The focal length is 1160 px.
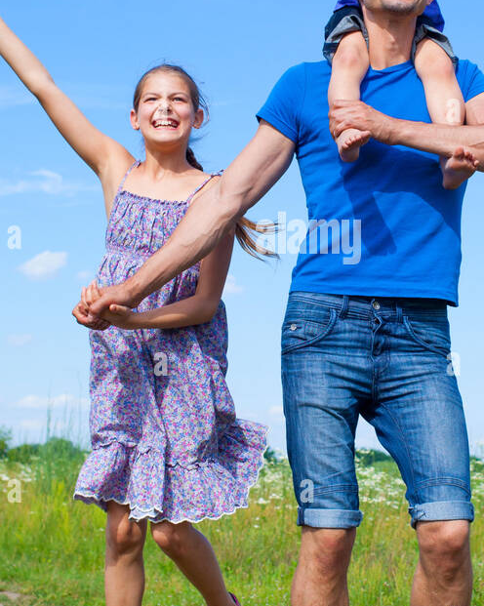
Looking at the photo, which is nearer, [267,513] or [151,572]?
[151,572]

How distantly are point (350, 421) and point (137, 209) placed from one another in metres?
1.43

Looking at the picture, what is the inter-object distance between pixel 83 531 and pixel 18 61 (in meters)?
5.21

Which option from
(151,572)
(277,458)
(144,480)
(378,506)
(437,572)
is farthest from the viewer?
(277,458)

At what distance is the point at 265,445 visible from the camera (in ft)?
16.0

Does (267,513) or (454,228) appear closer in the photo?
(454,228)

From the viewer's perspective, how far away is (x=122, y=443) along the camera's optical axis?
4.60 m

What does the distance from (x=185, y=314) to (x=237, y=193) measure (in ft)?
2.20

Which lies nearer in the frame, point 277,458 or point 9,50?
point 9,50

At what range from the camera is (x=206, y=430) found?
465 cm

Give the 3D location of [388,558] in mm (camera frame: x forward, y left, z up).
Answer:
(7264, -921, -1600)

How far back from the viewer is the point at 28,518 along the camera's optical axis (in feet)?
32.8

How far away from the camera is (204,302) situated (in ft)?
15.0

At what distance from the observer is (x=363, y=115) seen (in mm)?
3658

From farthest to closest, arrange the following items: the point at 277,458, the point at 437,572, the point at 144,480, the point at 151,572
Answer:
the point at 277,458 → the point at 151,572 → the point at 144,480 → the point at 437,572

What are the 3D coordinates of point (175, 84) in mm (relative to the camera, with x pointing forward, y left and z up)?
(4841, 276, 909)

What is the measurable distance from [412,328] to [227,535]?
4.85 meters

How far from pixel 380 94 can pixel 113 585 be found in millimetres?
2183

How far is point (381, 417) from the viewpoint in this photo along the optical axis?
389 centimetres

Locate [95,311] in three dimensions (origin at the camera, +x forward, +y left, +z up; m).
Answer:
(4.09, 0.51, -0.03)

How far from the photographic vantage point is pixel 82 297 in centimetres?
412

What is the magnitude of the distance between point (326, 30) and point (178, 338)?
4.38 ft

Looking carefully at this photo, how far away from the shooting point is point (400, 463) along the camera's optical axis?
3.79 metres
